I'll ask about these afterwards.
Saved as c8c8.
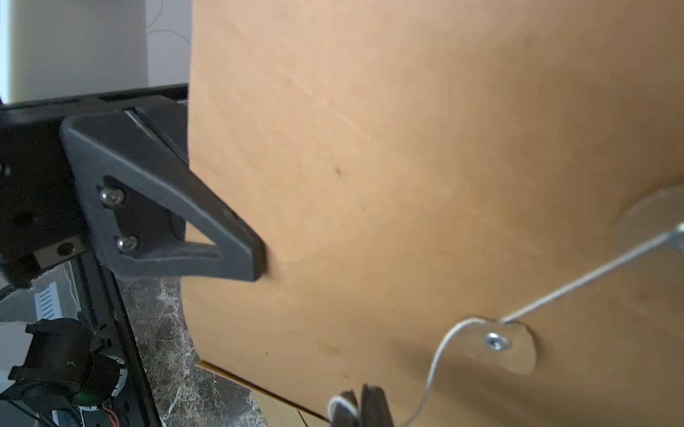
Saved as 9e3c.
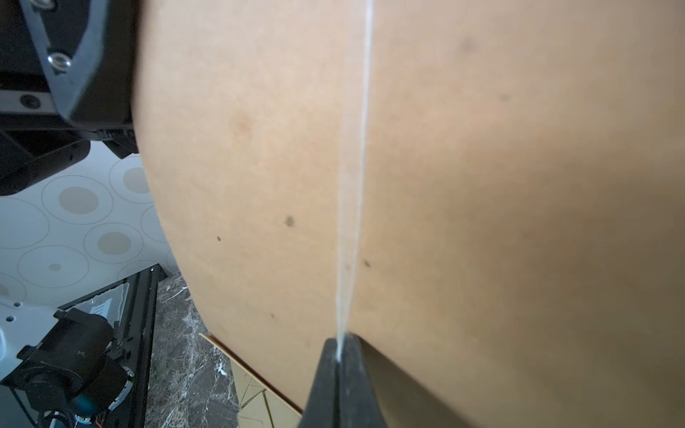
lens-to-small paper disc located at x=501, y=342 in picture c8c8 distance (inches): 3.2
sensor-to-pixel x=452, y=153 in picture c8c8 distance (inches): 2.4
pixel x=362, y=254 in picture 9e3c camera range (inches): 2.9
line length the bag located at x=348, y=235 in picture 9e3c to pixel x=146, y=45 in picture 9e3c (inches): 3.7
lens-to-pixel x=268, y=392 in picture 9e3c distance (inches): 13.8
